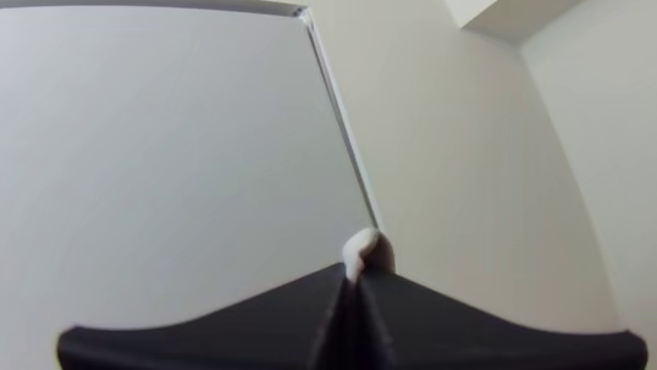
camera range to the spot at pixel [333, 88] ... 81 centimetres.
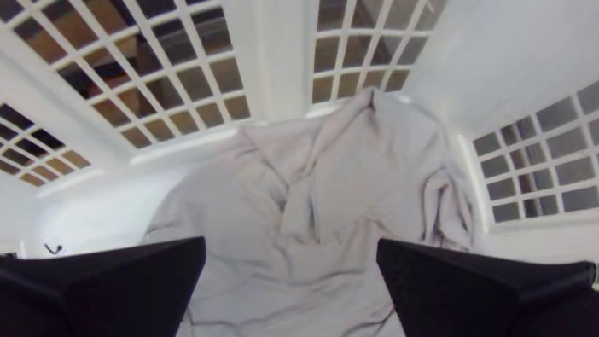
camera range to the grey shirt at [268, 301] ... 22 centimetres.
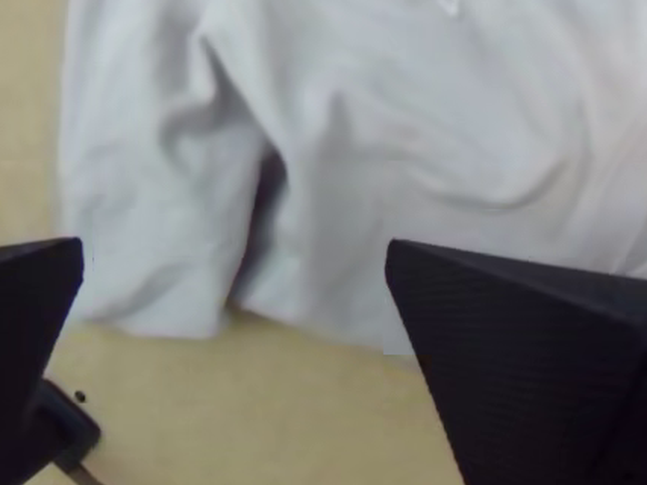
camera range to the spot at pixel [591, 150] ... 16 centimetres.
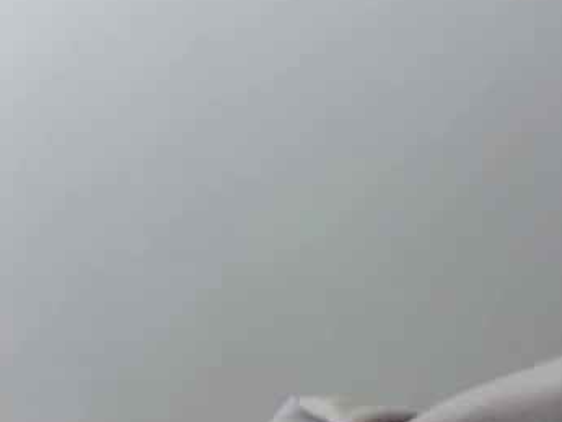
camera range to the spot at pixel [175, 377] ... 40 centimetres.
